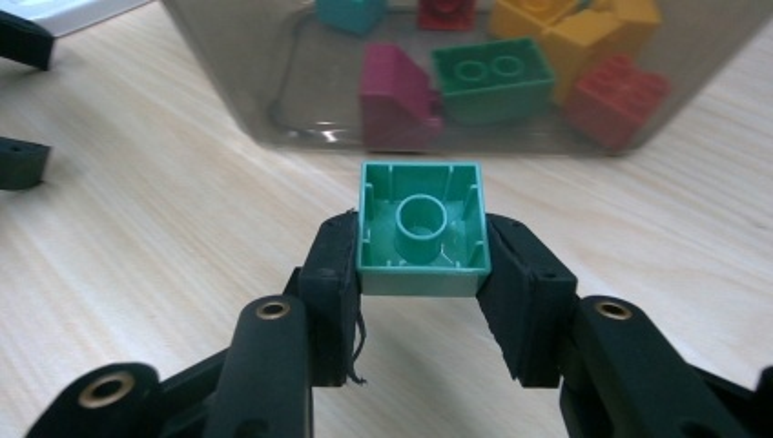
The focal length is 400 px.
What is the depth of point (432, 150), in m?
0.181
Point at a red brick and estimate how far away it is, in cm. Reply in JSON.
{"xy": [617, 97], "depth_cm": 14.9}
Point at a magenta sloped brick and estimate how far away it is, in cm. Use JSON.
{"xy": [396, 97], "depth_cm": 15.2}
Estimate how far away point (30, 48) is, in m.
0.215
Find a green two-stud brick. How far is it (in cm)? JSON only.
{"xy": [493, 77], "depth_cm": 14.2}
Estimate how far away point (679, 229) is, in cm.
16.1
